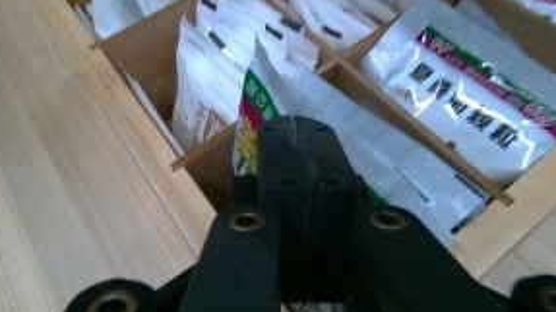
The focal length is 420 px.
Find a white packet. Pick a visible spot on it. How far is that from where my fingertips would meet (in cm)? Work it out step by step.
Where the fingertips would meet: at (290, 144), depth ≈ 11.2 cm
White packet: at (481, 111), depth ≈ 13.9 cm
Ahead = object depth - fingertip depth = 13.9 - 11.2 = 2.7 cm
Right of the fingertips ≈ 6.5 cm
Down from the fingertips ≈ -0.9 cm
Distance = √(ahead² + right² + down²) = √(2.7² + 6.5² + (-0.9)²) = 7.1 cm
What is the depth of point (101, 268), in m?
0.194
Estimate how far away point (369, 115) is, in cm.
13.4
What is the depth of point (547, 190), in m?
0.119
